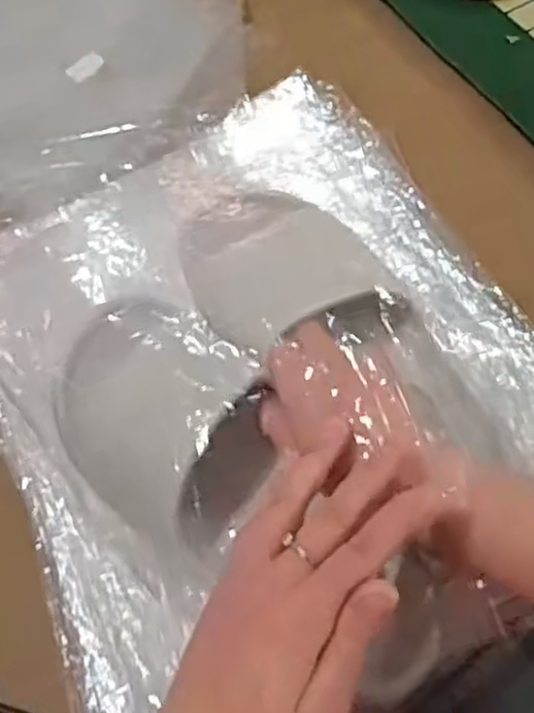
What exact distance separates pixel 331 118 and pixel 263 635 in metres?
0.40

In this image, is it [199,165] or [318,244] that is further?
[199,165]

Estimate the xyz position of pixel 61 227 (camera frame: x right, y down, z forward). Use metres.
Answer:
(-0.155, -0.099, 0.595)

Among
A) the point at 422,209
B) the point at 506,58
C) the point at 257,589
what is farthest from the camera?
the point at 506,58

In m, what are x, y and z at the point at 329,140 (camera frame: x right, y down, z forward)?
(0.049, -0.170, 0.597)

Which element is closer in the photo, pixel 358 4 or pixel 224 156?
pixel 224 156

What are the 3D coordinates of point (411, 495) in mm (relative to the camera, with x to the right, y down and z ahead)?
(67, 63, 368)

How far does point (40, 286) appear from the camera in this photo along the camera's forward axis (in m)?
0.57

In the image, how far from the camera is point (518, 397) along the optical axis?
49.9 cm

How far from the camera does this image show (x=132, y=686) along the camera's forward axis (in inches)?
18.37

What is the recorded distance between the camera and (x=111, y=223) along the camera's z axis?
0.59 meters

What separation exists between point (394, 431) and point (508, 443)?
11.5 centimetres

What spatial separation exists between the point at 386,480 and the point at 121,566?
0.19 meters

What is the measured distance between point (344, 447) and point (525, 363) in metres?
0.18

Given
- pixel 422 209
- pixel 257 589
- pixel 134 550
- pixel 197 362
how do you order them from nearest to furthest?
pixel 257 589 → pixel 197 362 → pixel 134 550 → pixel 422 209

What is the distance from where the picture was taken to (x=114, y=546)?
491mm

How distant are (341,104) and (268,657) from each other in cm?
44.5

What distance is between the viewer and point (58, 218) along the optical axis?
600mm

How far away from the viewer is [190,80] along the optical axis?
69.0 cm

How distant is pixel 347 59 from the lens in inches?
27.62

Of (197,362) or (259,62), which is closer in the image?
(197,362)

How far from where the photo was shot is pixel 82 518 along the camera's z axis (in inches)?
19.87

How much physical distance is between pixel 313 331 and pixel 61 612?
220mm
